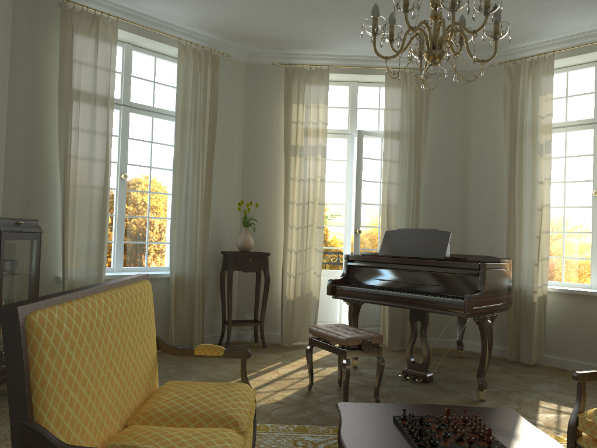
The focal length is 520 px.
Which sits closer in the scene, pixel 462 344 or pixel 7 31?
pixel 7 31

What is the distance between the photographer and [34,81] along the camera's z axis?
478 centimetres

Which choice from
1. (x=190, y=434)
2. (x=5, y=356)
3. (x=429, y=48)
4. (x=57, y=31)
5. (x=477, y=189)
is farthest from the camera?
(x=477, y=189)

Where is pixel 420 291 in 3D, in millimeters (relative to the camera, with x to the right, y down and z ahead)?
(1094, 608, 4631)

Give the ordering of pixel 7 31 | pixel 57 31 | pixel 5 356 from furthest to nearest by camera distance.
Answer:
pixel 57 31 > pixel 7 31 > pixel 5 356

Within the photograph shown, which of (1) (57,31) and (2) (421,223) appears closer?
(1) (57,31)

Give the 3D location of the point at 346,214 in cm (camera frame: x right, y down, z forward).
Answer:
(62, -13, 679)

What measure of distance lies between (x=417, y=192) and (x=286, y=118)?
72.3 inches

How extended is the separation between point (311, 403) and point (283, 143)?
3.45 metres

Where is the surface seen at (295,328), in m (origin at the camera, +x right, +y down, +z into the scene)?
(-0.04, 1.27, 6.32)

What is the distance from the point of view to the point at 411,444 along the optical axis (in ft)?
6.83

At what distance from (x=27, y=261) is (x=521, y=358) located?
5.01 meters

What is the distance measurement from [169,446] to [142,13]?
486 cm

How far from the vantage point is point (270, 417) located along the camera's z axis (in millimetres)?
3757

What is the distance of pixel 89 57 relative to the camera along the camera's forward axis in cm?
498

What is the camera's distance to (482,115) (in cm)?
637

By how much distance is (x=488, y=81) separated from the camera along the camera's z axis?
6.34 m

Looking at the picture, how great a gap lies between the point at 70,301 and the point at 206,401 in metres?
0.80

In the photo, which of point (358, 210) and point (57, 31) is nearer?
point (57, 31)

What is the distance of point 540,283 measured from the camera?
18.4 feet

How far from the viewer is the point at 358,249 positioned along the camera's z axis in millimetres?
6491

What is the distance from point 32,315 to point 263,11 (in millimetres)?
4507

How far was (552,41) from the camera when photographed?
573 cm
